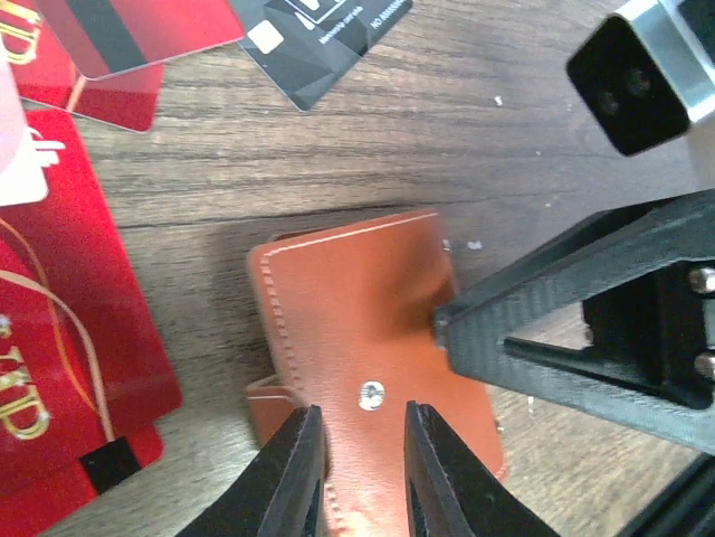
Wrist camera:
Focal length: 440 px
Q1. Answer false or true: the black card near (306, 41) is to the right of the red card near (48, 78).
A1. true

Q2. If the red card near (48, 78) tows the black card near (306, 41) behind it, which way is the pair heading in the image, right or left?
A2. left

